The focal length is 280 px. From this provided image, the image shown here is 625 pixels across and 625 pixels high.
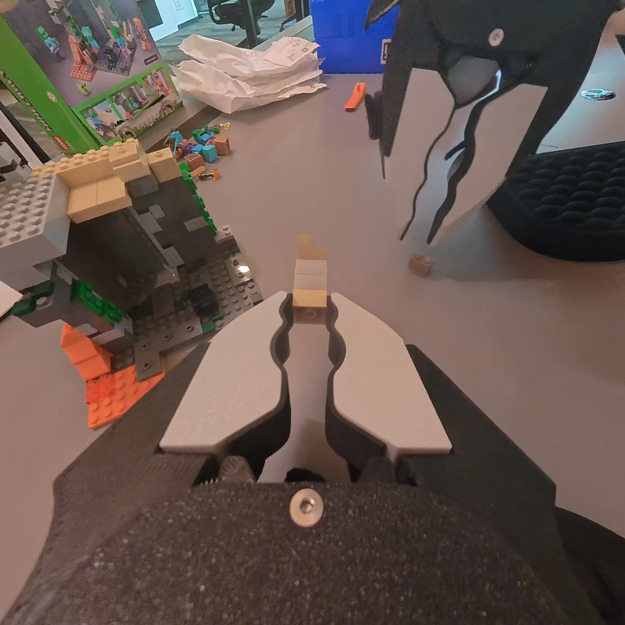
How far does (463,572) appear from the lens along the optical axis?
1.63 inches

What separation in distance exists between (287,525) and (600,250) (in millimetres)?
271

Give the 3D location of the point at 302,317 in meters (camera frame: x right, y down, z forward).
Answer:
(-0.005, 0.003, 0.133)

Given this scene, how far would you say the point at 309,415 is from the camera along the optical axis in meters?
0.163

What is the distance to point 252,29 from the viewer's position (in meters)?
2.599

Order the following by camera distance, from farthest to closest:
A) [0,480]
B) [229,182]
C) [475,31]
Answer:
1. [229,182]
2. [0,480]
3. [475,31]

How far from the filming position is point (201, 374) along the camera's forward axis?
8.0 cm

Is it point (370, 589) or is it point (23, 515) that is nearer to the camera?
point (370, 589)

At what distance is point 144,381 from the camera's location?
0.182 m

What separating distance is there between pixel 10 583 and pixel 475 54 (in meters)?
0.342

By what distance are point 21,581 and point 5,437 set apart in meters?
0.086

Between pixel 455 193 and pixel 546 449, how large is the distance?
0.150m

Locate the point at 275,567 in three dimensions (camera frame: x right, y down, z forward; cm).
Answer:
(-0.6, 3.9, 4.1)

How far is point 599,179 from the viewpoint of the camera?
230 mm

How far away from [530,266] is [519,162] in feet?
0.284

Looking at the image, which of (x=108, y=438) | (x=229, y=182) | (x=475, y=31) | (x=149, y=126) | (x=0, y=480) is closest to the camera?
(x=108, y=438)

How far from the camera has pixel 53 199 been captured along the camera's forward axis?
0.488ft

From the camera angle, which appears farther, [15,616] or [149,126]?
[149,126]

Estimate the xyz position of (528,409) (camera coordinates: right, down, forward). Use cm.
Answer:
(11.9, 5.4, 15.3)

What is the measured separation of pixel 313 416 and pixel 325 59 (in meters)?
0.607

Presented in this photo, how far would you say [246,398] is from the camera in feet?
0.240

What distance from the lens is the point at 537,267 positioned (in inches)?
8.22

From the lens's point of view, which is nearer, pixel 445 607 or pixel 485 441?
pixel 445 607
